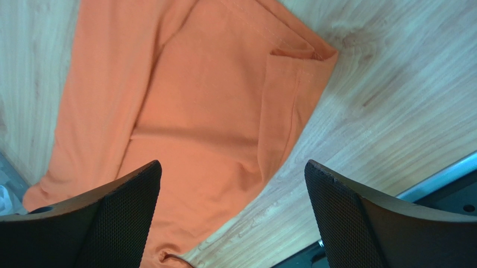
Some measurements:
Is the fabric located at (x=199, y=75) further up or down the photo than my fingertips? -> Up.
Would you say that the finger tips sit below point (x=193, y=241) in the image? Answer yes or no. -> No.
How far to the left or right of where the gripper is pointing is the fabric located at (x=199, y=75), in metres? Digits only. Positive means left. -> 0.036
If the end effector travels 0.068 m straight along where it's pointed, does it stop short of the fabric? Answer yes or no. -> Yes.
